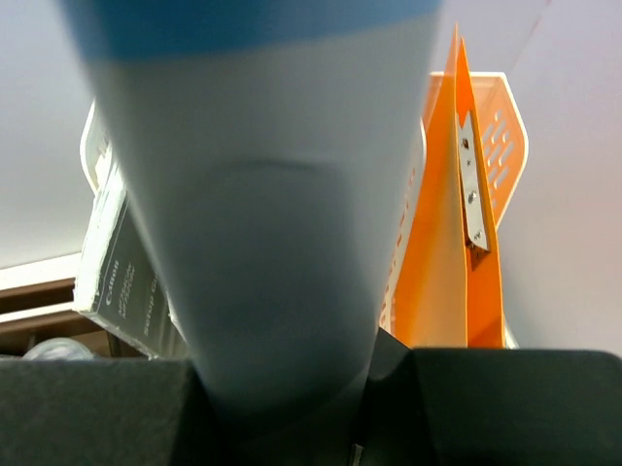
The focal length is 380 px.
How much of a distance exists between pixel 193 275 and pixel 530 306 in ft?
1.737

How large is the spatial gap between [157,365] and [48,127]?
401mm

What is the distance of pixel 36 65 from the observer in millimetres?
296

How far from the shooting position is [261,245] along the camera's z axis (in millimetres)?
50

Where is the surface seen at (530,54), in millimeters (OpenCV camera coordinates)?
(231, -195, 407)

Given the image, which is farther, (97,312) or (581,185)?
(581,185)

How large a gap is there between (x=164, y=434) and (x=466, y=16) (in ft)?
1.428

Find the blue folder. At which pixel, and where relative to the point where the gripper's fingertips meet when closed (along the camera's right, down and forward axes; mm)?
(262, 195), offset (-5, -28, -101)

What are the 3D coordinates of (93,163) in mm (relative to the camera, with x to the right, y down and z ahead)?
(-156, -51, 266)

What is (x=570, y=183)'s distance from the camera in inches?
15.48

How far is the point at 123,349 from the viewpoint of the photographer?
35.5 centimetres

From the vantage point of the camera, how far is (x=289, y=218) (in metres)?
0.050

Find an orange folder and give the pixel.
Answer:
(452, 253)

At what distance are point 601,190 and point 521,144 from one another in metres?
0.141

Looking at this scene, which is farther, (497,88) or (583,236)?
(583,236)

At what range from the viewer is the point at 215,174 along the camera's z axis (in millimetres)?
46

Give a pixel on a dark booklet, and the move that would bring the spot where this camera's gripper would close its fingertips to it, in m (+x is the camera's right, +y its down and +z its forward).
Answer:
(121, 277), offset (-0.127, 0.004, 0.104)

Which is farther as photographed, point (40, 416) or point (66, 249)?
point (66, 249)

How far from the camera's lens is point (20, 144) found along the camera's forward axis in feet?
1.148

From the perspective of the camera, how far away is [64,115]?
33.7 centimetres
